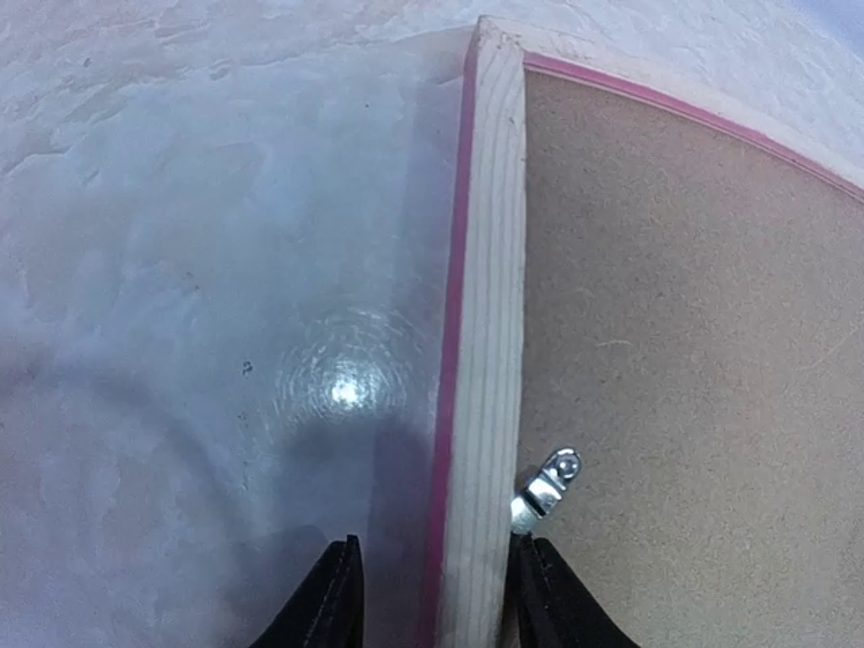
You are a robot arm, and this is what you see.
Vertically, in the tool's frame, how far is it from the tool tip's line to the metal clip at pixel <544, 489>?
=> Up by 0.3 cm.
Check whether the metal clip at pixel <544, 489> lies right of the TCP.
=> Yes.
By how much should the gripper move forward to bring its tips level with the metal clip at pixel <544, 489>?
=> 1.8 cm.
